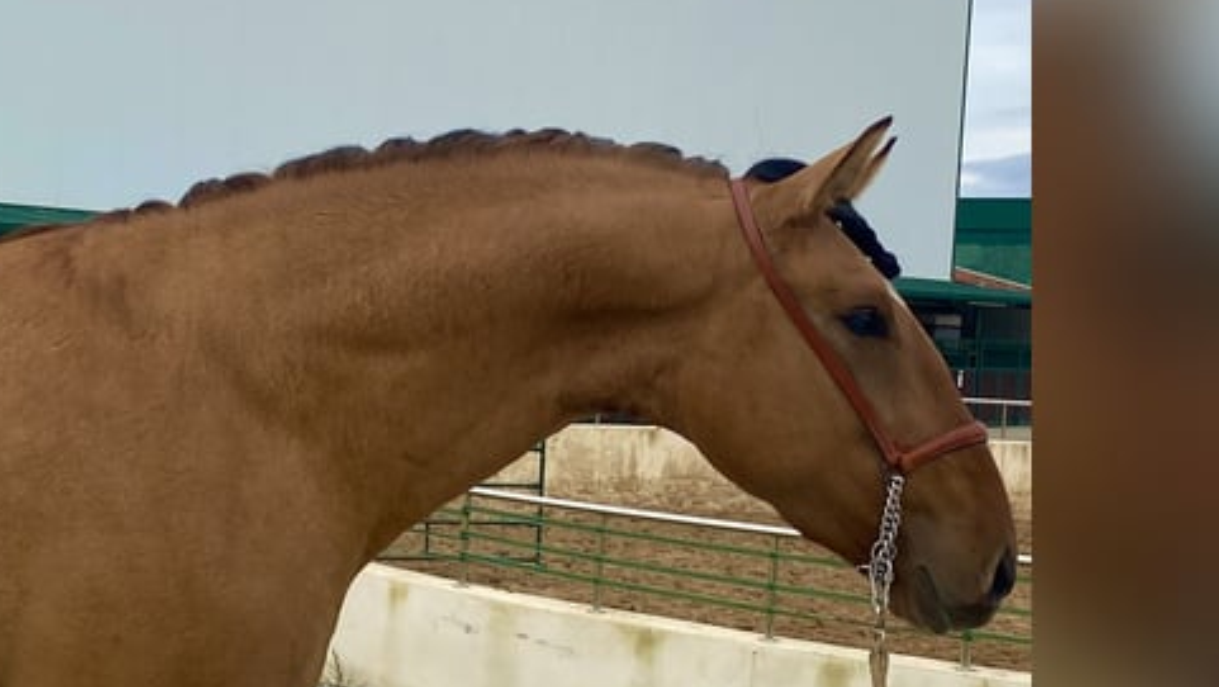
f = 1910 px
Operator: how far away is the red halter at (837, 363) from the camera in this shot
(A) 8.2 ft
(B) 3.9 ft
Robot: A
